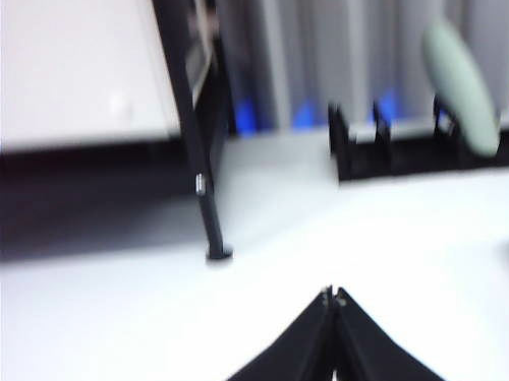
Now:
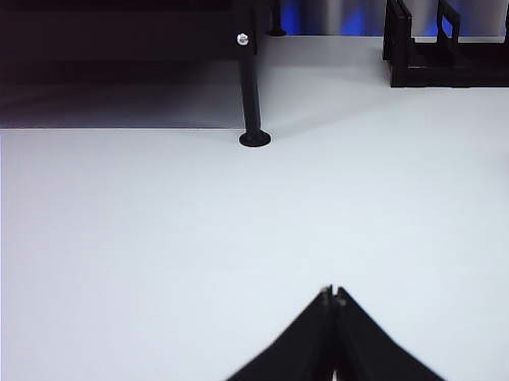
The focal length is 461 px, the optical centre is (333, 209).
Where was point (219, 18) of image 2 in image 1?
[178, 166]
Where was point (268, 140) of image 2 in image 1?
[230, 254]
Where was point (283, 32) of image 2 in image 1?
[239, 131]
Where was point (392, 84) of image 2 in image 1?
[340, 178]
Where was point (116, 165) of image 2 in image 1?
[93, 297]
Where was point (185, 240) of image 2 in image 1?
[161, 372]
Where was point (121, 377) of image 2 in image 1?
out of view
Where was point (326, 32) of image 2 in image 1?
[278, 127]
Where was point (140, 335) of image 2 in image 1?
out of view
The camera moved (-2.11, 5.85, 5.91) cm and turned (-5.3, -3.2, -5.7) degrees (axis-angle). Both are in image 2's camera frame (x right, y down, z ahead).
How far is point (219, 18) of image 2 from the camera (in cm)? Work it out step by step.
Same point in image 1: (178, 166)
Lens distortion: small
With the camera's turn undone = (178, 166) rotated by (5.3, 3.2, 5.7) degrees = (211, 110)
Shift in y = 110 - 18 = 92 px
Pixels from centre = 110 - 209 = -99 px
Depth = (focal length * move down - pixels from centre * move ahead) / shift = (461 * 5.85 - (-99) * 5.91) / 92 = (2696.85 - (-585.09)) / 92 = 3281.94 / 92 = 35.7 cm
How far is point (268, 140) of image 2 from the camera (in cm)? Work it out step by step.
Same point in image 1: (230, 254)
Lens distortion: small
With the camera's turn undone = (230, 254) rotated by (5.3, 3.2, 5.7) degrees = (255, 202)
Shift in y = 202 - 140 = 62 px
Pixels from centre = 202 - 209 = -7 px
Depth = (focal length * move down - pixels from centre * move ahead) / shift = (461 * 5.85 - (-7) * 5.91) / 62 = (2696.85 - (-41.37)) / 62 = 2738.22 / 62 = 44.2 cm
